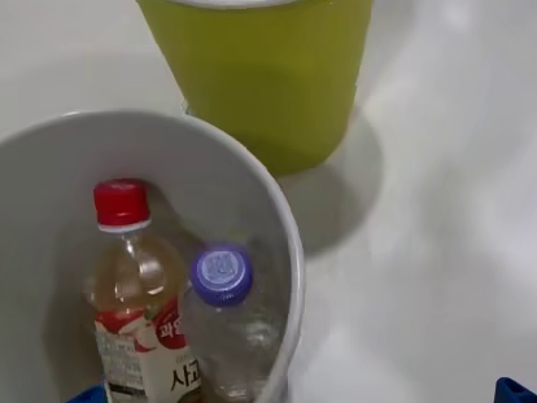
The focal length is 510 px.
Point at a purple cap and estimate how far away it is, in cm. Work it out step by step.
Location: (223, 272)
Endpoints: (221, 244), (221, 306)
Apparent size = 306 - 244 = 62 px
Real size ~ 3.2 cm
Depth = focal length * real size / apparent size = 510 * 3.2 / 62 = 26.3 cm
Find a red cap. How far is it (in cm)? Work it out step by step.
Location: (114, 204)
Endpoints: (95, 206), (146, 199)
Apparent size = sqrt((146 - 95)**2 + (206 - 199)**2) = 51 px
Real size ~ 3.0 cm
Depth = focal length * real size / apparent size = 510 * 3.0 / 51 = 30.0 cm
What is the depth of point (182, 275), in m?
0.32
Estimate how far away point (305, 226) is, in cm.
49.6
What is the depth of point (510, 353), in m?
0.44
